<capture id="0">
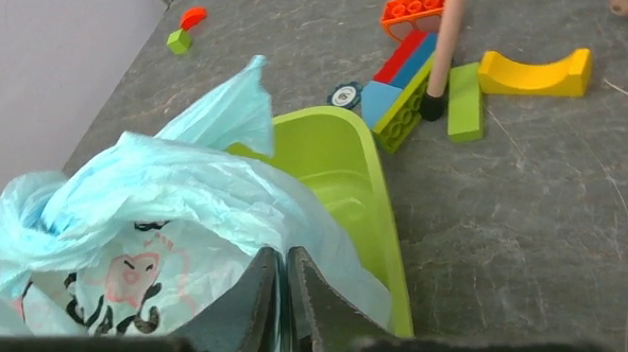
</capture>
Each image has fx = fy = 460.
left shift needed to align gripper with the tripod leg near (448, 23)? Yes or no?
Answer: no
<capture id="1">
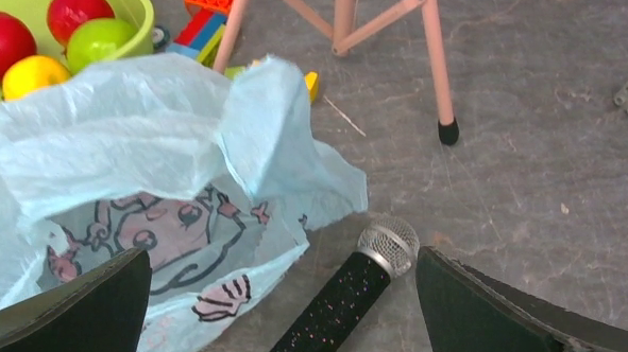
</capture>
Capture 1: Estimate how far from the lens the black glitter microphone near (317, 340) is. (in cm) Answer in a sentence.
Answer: It's roughly 34.4cm from the lens.
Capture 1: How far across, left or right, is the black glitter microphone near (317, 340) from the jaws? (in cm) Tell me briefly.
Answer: 2.4cm to the right or so.
